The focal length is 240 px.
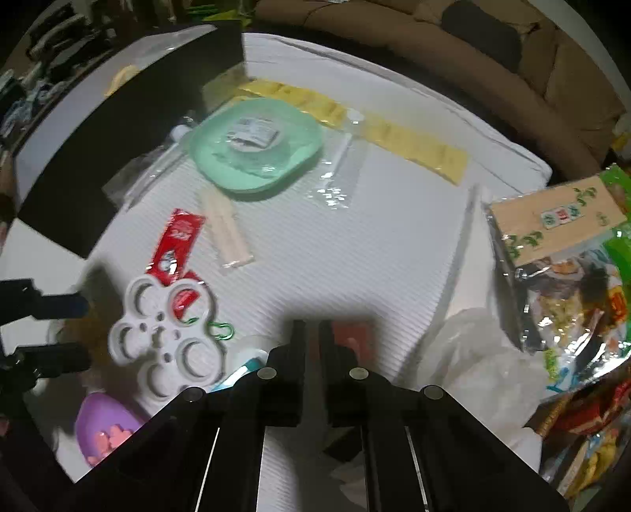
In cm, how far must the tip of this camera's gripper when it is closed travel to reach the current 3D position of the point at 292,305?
5.5

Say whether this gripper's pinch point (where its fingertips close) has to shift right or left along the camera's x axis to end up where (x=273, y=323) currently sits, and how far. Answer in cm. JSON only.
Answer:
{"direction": "left", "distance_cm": 2.8}

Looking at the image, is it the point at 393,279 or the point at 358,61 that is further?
the point at 358,61

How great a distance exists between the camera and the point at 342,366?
0.081 metres

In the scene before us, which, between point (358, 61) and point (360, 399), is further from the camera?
point (358, 61)

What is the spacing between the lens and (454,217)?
0.721 feet

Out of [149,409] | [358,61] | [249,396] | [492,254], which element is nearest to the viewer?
[249,396]

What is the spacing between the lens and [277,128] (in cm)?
19.9

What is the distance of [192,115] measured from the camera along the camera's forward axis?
0.225m

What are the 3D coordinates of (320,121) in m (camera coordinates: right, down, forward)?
(0.012, -0.159, 0.240)

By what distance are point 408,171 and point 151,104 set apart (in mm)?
280

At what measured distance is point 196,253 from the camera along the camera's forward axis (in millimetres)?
191

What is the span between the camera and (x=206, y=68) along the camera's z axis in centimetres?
18.8

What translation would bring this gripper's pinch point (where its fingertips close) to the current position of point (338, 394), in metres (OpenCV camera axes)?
(0.008, 0.006, -0.060)

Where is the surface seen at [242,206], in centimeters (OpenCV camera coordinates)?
(-6.0, -4.9, 20.5)

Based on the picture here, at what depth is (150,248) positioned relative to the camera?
18.9 centimetres

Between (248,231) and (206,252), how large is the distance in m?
0.041

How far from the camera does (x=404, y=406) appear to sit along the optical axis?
0.060 meters

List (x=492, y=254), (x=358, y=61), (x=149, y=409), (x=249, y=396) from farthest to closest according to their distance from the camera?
(x=358, y=61)
(x=492, y=254)
(x=149, y=409)
(x=249, y=396)

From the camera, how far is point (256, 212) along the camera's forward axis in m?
0.205

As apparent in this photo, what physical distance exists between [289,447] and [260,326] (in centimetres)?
10.1

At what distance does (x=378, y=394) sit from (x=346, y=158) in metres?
0.222

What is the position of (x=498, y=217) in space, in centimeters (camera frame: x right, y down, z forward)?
(19.6, -4.6, 19.2)

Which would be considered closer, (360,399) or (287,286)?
(360,399)

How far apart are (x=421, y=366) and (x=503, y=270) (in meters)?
0.144

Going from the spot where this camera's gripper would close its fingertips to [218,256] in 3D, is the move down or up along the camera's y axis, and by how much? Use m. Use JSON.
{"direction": "up", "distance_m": 0.041}

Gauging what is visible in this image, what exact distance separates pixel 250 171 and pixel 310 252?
0.292 ft
